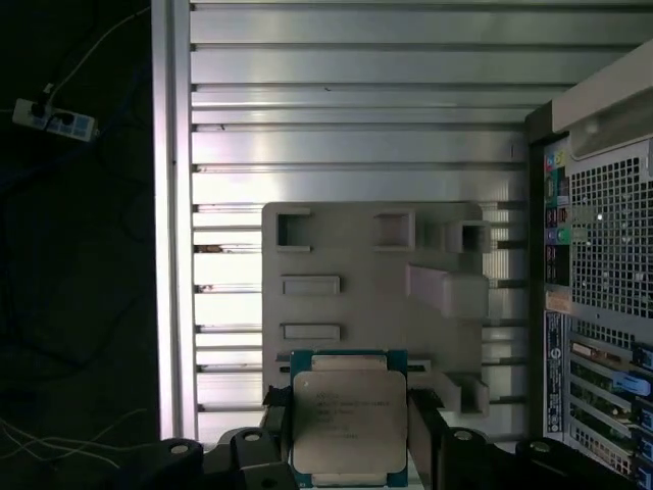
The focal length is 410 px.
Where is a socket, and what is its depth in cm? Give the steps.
Pixel: (83, 130)
Edge pixels: (52, 133), (58, 108)
Apparent size = √((58 − 52)² + (133 − 108)²) = 26 px
Real size ≈ 7.4 cm
Distance from the camera = focal length × real size ÷ apparent size = 410 × 7.4 ÷ 26 = 116.7 cm
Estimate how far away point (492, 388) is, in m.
0.410
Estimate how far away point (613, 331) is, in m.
0.303
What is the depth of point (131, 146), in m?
1.187
